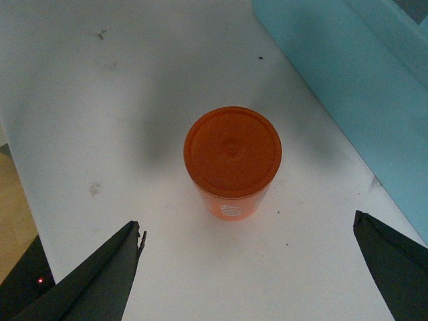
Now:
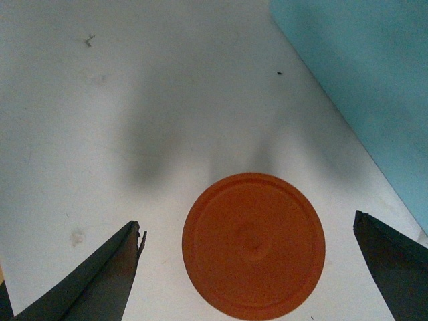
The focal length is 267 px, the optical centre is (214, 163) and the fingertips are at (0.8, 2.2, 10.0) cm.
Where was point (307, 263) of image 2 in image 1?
[269, 163]
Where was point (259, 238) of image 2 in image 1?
[236, 148]
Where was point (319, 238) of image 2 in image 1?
[278, 147]
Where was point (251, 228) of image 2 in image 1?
[231, 142]
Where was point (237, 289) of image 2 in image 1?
[221, 179]
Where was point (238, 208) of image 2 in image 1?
[221, 129]
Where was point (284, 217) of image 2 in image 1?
[254, 135]
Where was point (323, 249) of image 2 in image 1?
[279, 154]
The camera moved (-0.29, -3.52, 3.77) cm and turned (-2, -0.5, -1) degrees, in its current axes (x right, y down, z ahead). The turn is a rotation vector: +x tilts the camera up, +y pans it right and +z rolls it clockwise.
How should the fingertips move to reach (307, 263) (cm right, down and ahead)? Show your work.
Same point in image 1: (269, 163)
Lens distortion: small
With the camera's turn undone = (269, 163) rotated by (2, 0.5, 1) degrees = (272, 155)
Parallax in y = 155 - 263 = -108 px
Pixels from centre = 155 - 163 = -8 px
Depth = (focal length · move down - pixels from centre · move ahead) / parallax = (267 · (-3.52) - (-8) · 3.77) / (-108) = (-939.84 - (-30.16)) / (-108) = -909.68 / (-108) = 8.4 cm
Right of the camera = (x - centre x) · depth / focal length = (307 - 214) · 8.4 / 267 = 2.9 cm
Down from the camera = (y - centre y) · depth / focal length = (263 - 163) · 8.4 / 267 = 3.1 cm
From the fingertips = (right, down, depth) - fingertips = (2.9, 3.1, 8.4) - (0.8, 2.2, 10.0) = (2.1, 0.9, -1.6) cm
Between the fingers? maybe
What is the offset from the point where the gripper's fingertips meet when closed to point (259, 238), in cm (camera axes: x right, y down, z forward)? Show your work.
Same point in image 1: (236, 148)
Lens distortion: small
With the camera's turn undone = (236, 148) rotated by (2, 0.5, 1) degrees = (239, 139)
Parallax in y = 139 - 238 = -99 px
Pixels from centre = 139 - 163 = -24 px
Depth = (focal length · move down - pixels from centre · move ahead) / parallax = (267 · (-3.52) - (-24) · 3.77) / (-99) = (-939.84 - (-90.48)) / (-99) = -849.36 / (-99) = 8.6 cm
Right of the camera = (x - centre x) · depth / focal length = (259 - 214) · 8.6 / 267 = 1.4 cm
Down from the camera = (y - centre y) · depth / focal length = (238 - 163) · 8.6 / 267 = 2.4 cm
From the fingertips = (right, down, depth) - fingertips = (1.4, 2.4, 8.6) - (0.8, 2.2, 10.0) = (0.6, 0.2, -1.4) cm
Between the fingers? yes
